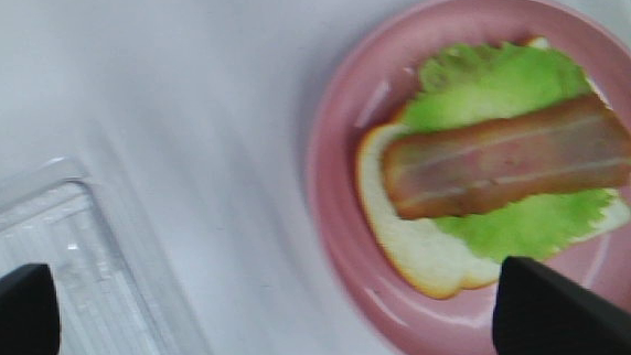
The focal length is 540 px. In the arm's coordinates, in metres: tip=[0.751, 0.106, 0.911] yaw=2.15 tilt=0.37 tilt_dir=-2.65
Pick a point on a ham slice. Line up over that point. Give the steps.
Ham slice: at (570, 146)
Where the gripper would land: (257, 212)
Offset right in the image ≈ 0.163 m
Offset up in the image ≈ 0.039 m
Image right, in the arm's axes = (cos(yaw), sin(yaw)) = (cos(2.15), sin(2.15)) = (-0.547, 0.837)
Image up, in the arm's axes = (-sin(yaw), cos(yaw)) = (-0.837, -0.547)
Move = offset right × image right + offset up × image up = 0.163 × (-0.547, 0.837) + 0.039 × (-0.837, -0.547) = (-0.122, 0.115) m
Target = tip + move = (0.751, 0.106) + (-0.122, 0.115) = (0.629, 0.221) m
Length of the move = √((-0.122)² + 0.115²) = 0.168 m
Lined up before moving (within 0.02 m)? 0.168 ≥ 0.02, so no
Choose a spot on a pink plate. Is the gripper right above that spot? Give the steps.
Pink plate: at (444, 336)
Where the gripper would land: (257, 212)
Offset right in the image ≈ 0.105 m
Offset up in the image ≈ -0.068 m
Image right, in the arm's axes = (cos(yaw), sin(yaw)) = (cos(2.15), sin(2.15)) = (-0.547, 0.837)
Image up, in the arm's axes = (-sin(yaw), cos(yaw)) = (-0.837, -0.547)
Move = offset right × image right + offset up × image up = 0.105 × (-0.547, 0.837) + (-0.068) × (-0.837, -0.547) = (-0.001, 0.125) m
Target = tip + move = (0.751, 0.106) + (-0.001, 0.125) = (0.750, 0.231) m
Length of the move = √((-0.001)² + 0.125²) = 0.125 m
Lined up (within 0.02 m)? 0.125 ≥ 0.02, so no
